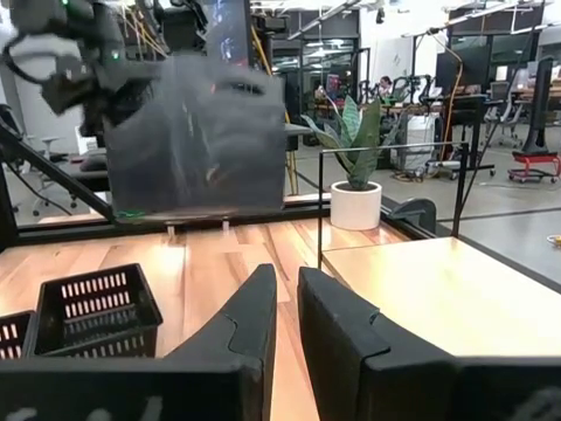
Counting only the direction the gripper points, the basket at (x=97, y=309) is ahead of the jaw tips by 293 millimetres.
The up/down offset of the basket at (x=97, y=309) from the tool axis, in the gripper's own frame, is 216 millimetres down.
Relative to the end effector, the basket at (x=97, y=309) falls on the left.
